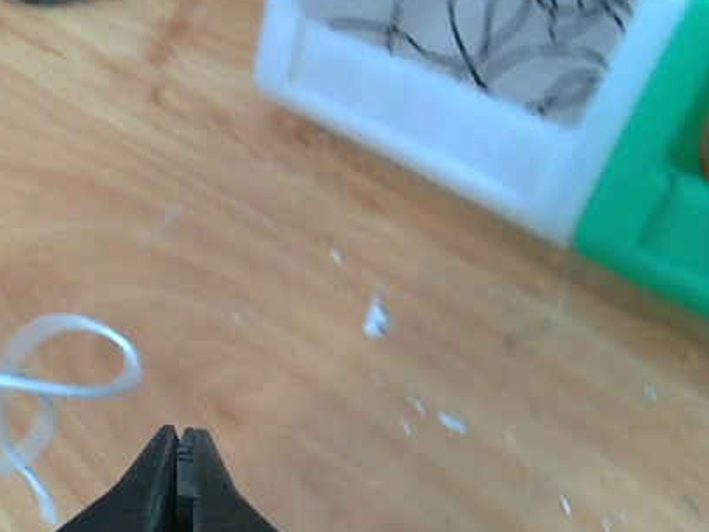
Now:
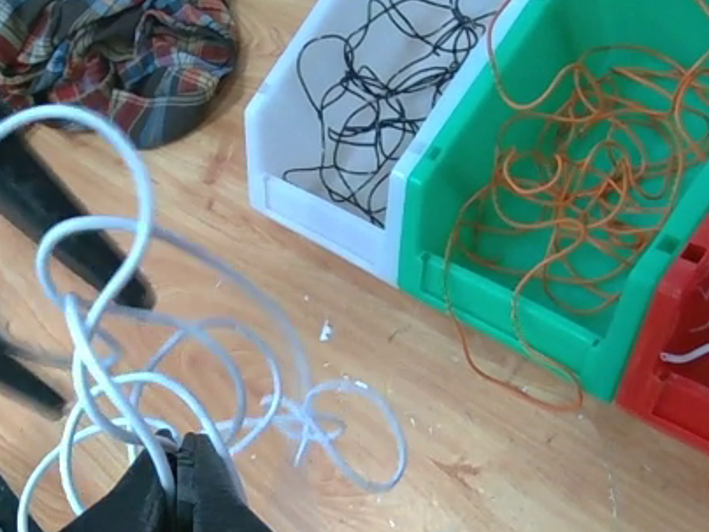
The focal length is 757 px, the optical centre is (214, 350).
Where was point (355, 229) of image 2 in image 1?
[493, 121]
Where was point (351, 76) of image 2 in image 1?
out of view
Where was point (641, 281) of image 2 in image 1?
out of view
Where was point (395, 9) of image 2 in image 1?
out of view
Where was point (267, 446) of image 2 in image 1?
hidden
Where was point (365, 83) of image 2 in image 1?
out of view
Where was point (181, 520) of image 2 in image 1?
on the gripper
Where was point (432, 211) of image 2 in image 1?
out of view
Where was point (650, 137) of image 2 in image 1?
out of view
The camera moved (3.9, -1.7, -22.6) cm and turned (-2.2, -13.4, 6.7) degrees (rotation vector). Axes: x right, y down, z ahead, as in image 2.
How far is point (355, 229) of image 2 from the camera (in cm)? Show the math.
Same point in image 1: (493, 121)
Lens distortion: small
With the camera's turn undone = (493, 121) rotated by (2.2, 13.4, -6.7) degrees = (687, 12)
Parallax in x = 687 - 355 = 332 px
Pixels from centre = 687 - 214 = 473 px
Depth = (focal length * move right - pixels from centre * move ahead) / parallax = (757 * 3.9 - 473 * (-22.6)) / 332 = (2952.3 - (-10689.8)) / 332 = 13642.1 / 332 = 41.1 cm
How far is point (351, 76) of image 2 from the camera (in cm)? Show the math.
Same point in image 1: out of view, so can't triangulate
Estimated depth ~ 43.8 cm
